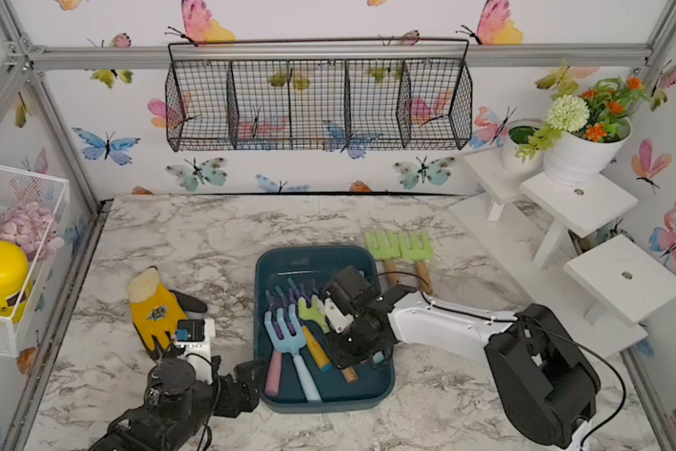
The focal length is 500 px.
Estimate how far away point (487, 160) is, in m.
1.101
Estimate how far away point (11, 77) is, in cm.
89.9
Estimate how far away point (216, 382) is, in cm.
69.7
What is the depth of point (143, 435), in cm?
60.3
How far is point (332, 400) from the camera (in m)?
0.903
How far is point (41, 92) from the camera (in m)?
0.996
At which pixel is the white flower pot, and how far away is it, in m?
(576, 160), 0.894 m
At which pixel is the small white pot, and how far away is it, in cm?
(514, 133), 104.3 cm
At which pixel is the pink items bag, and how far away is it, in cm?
(33, 227), 70.5 cm
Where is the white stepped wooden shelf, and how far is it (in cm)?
(597, 292), 88.2 cm
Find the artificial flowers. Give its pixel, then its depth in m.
(602, 113), 0.843 m
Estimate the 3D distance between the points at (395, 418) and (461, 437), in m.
0.118
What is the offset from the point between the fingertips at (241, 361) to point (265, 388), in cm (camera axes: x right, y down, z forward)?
2.9, 7.3, 11.0
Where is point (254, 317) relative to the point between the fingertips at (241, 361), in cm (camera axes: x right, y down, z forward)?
0.4, -5.0, 15.3
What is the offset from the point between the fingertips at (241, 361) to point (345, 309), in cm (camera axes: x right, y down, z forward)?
16.6, -8.2, 0.2
